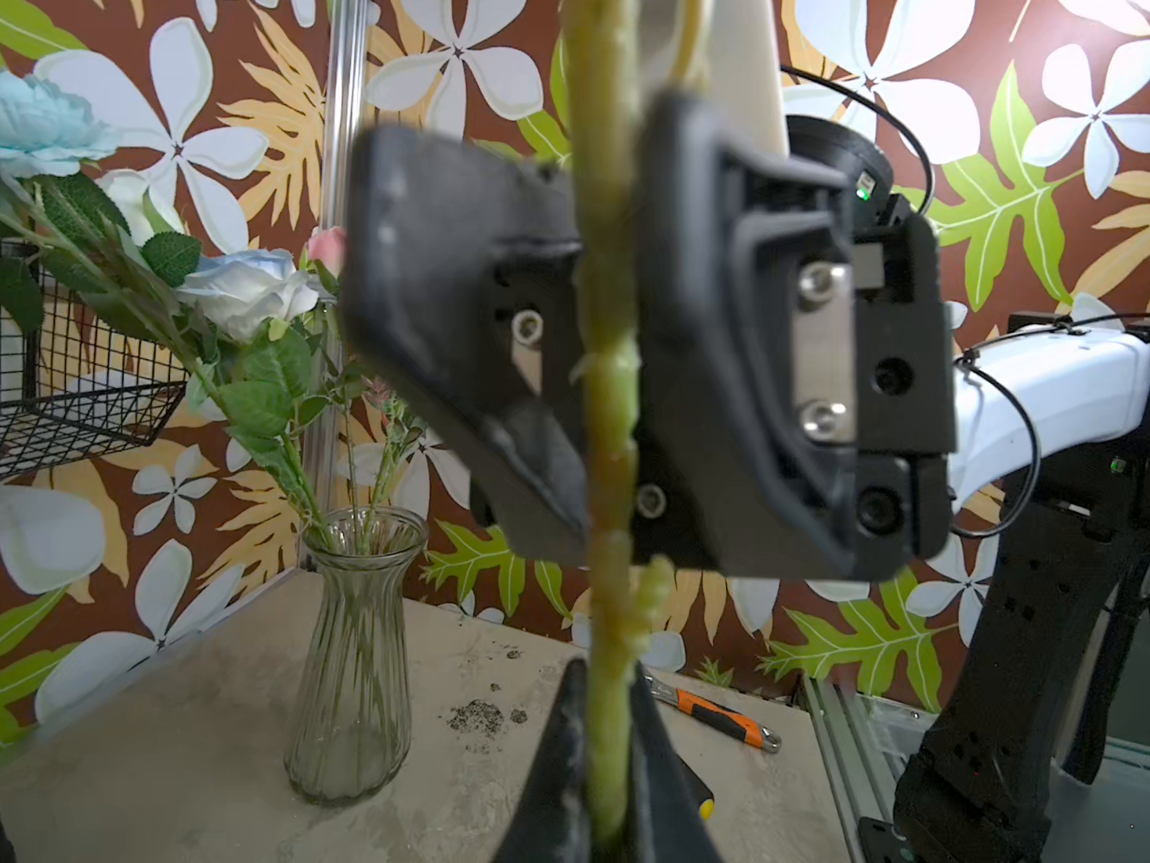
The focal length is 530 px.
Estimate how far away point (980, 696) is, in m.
0.37
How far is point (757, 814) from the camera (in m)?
0.50
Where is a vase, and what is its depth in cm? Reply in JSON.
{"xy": [349, 721], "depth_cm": 43.4}
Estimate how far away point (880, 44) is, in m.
0.58
